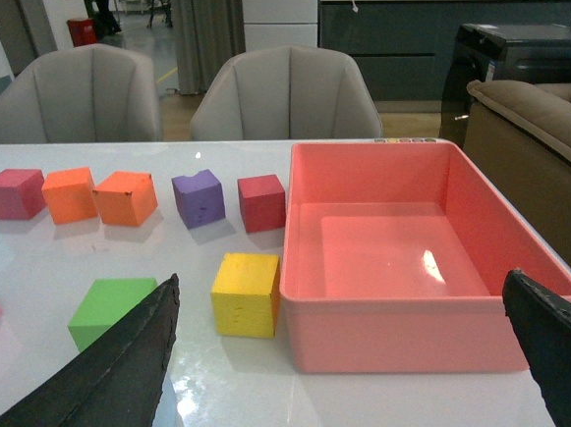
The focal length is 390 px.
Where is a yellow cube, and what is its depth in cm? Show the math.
Location: (246, 293)
Opposite edges: (245, 253), (245, 336)
Apparent size = 336 - 253 = 83 px
Physical size: about 8.5 cm
Distance = focal length * physical size / apparent size = 390 * 8.5 / 83 = 39.9 cm
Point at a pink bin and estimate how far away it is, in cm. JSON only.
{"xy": [401, 333], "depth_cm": 33.1}
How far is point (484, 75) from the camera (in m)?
1.819
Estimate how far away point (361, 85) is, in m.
1.006
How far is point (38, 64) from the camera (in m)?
1.039
